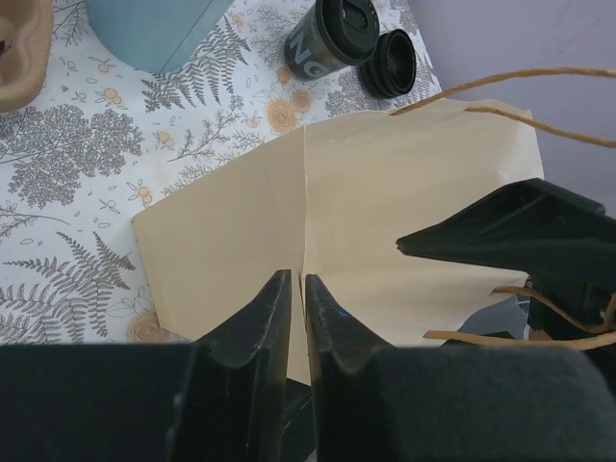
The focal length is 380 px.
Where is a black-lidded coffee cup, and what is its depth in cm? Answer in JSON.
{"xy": [334, 38], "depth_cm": 40.2}
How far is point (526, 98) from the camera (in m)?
0.64
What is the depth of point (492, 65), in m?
0.65
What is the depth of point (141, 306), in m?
0.36
